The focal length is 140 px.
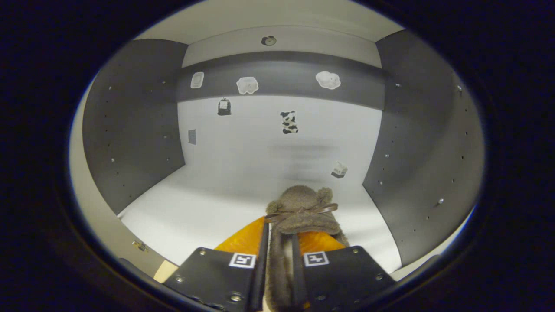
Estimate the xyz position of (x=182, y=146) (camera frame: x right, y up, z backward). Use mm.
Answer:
(-269, 41, -323)

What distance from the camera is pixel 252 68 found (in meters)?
0.22

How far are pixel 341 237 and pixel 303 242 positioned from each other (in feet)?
0.14

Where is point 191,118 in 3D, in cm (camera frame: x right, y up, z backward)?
(-21.5, 11.6, -28.3)

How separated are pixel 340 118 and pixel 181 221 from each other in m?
0.36

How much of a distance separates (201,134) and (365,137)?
14.83 inches

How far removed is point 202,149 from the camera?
31.8 centimetres

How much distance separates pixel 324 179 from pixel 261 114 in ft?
0.70

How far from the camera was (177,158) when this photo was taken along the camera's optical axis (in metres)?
0.31

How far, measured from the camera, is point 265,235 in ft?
0.33

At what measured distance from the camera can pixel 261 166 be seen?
31.5cm

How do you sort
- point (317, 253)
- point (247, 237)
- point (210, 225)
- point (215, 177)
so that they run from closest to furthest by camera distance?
point (317, 253)
point (247, 237)
point (210, 225)
point (215, 177)

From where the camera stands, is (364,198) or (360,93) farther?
(364,198)

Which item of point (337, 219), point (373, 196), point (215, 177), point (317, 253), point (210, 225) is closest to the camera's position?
point (317, 253)

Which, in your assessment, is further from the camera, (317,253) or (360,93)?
(360,93)

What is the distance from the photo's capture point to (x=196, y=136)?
0.30m

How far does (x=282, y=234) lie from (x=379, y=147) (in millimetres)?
269

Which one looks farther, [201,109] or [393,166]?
[201,109]

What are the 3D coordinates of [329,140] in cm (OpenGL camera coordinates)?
(10.4, 4.3, -26.9)

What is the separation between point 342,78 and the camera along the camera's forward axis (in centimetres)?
20.8

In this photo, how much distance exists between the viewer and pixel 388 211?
17.5 centimetres

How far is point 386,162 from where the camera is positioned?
0.21m

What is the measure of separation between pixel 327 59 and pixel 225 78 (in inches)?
8.41
